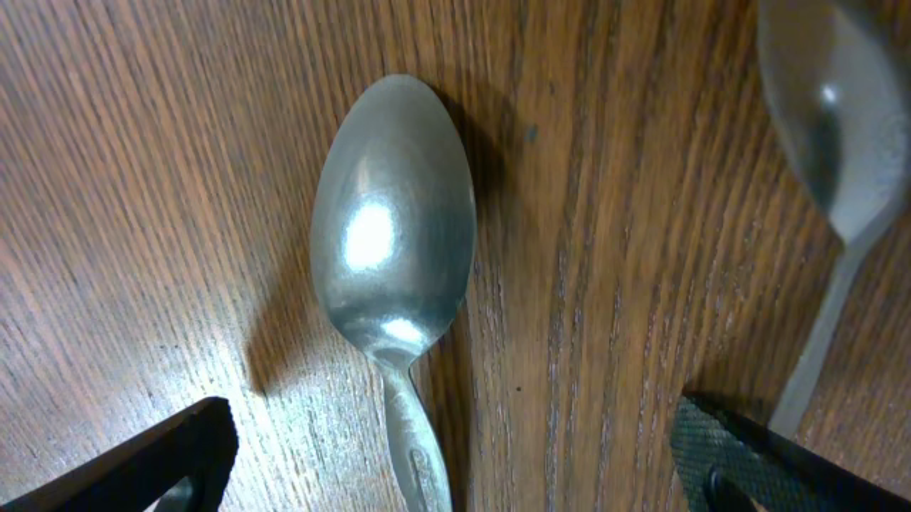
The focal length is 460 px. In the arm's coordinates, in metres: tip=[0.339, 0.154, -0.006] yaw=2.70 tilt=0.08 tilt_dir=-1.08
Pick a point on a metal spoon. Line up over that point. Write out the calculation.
Metal spoon: at (393, 211)
Where the gripper would land: (453, 404)
Gap right in the picture ≈ -0.008 m
Gap up in the picture ≈ 0.048 m
Picture right, in the arm's axes = (cos(yaw), sin(yaw)) = (cos(2.70), sin(2.70)) = (-0.904, 0.427)
Picture up, in the arm's axes = (-sin(yaw), cos(yaw)) = (-0.427, -0.904)
Move = gap right · picture right + gap up · picture up = -0.008 · (-0.904, 0.427) + 0.048 · (-0.427, -0.904) = (-0.013, -0.047) m
Goal = tip + move = (0.339, 0.154) + (-0.013, -0.047) = (0.326, 0.107) m
Length of the move = √((-0.013)² + (-0.047)²) = 0.049 m
Already lined up (within 0.02 m)? 0.049 ≥ 0.02, so no
